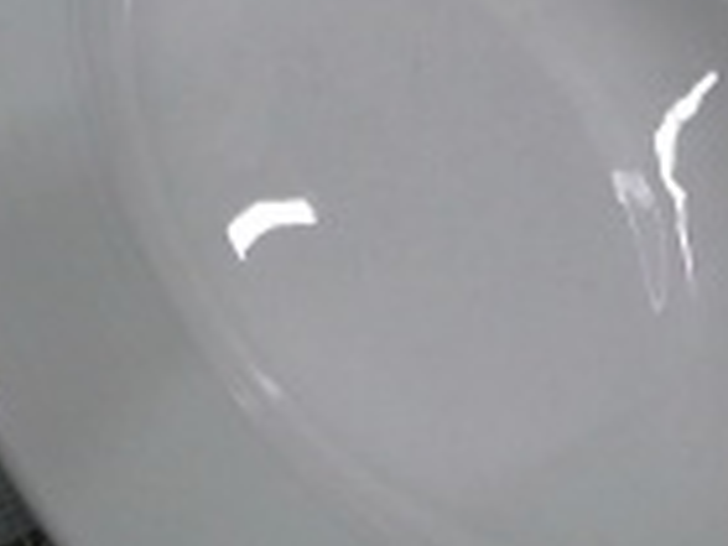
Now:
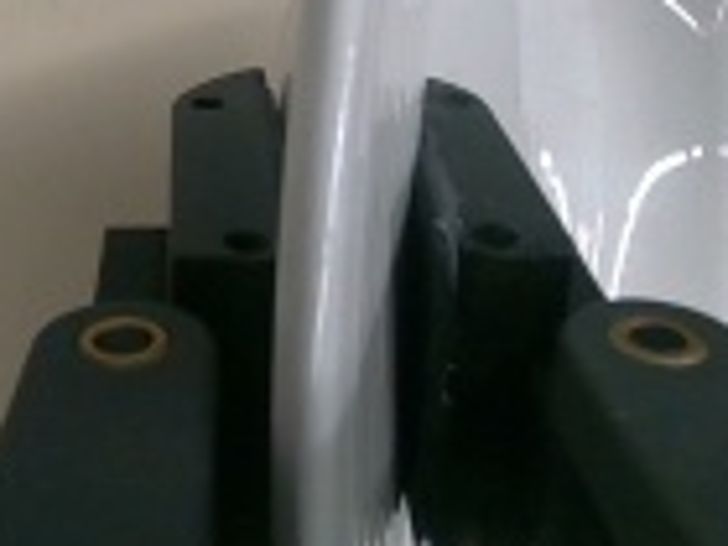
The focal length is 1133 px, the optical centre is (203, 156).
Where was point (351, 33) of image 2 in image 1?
moved
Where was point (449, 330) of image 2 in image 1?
moved
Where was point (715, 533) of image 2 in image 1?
on the gripper
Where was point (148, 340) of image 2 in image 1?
on the gripper
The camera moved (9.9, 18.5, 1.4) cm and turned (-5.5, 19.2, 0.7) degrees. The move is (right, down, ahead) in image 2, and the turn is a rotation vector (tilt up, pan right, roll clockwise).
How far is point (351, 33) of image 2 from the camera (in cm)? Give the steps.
Same point in image 1: it moved, so can't triangulate
Depth ~ 7.8 cm
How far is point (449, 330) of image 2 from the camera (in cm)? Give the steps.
Same point in image 1: it moved, so can't triangulate
Depth ~ 8.2 cm
